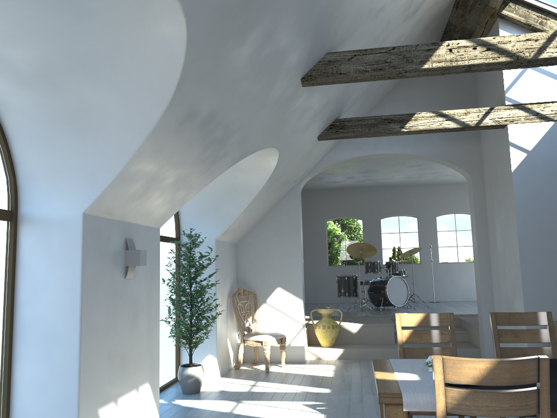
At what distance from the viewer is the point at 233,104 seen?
12.3 feet

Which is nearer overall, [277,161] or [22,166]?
[22,166]

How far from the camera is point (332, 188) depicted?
491 inches

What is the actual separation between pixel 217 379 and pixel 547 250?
436 centimetres

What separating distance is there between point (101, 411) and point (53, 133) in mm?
1975

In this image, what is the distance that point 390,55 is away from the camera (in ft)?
14.0

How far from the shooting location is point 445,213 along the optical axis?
12146mm

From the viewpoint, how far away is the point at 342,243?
12559 mm

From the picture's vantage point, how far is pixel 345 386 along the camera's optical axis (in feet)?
18.7

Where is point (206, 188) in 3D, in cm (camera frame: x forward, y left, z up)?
(630, 94, 27)

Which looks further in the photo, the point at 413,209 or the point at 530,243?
the point at 413,209

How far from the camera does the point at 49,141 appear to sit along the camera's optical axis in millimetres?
3278

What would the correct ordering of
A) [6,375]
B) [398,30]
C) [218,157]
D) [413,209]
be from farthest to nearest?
[413,209] > [398,30] > [218,157] > [6,375]

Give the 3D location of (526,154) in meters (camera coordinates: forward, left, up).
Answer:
(5.87, -3.02, 0.66)

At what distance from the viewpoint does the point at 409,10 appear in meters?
5.17

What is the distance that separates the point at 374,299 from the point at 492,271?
3.49 metres

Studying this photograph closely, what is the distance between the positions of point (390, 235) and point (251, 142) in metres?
8.44

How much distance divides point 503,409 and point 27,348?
2917 millimetres

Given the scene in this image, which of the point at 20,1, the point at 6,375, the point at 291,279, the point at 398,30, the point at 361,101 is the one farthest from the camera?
the point at 291,279

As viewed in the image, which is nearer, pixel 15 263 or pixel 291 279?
pixel 15 263

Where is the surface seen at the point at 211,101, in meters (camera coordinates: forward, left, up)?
(3.46, 0.48, 0.77)

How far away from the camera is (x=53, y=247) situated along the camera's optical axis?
3.32 m

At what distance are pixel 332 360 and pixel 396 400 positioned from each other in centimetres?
505
